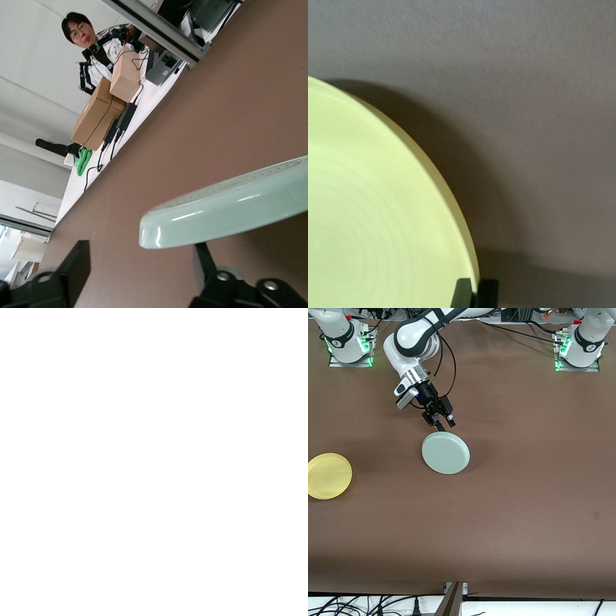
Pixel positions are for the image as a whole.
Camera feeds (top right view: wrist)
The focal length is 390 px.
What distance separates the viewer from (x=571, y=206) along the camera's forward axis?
0.16 meters

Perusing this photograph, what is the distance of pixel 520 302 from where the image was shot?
0.18 metres

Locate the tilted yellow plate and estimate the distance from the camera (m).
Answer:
[313, 222], 0.205 m

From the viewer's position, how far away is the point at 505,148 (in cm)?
16.3

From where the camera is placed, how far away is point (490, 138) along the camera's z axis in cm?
16.4

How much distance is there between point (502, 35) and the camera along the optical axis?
0.15m

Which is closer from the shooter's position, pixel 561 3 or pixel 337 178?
pixel 561 3

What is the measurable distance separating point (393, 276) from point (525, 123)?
99mm

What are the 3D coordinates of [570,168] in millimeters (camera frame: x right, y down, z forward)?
(44, 6, 155)

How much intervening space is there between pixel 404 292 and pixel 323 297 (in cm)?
5.4

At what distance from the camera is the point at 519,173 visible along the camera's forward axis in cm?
16.3

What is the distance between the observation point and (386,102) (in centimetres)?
17.8

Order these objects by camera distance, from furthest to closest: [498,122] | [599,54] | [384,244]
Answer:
[384,244] > [498,122] > [599,54]

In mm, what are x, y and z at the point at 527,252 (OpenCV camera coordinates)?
(29, 44, 170)

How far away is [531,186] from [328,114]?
0.312ft

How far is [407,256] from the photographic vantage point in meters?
0.18

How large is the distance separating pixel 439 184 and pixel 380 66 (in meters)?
0.06

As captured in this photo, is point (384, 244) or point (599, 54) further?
point (384, 244)
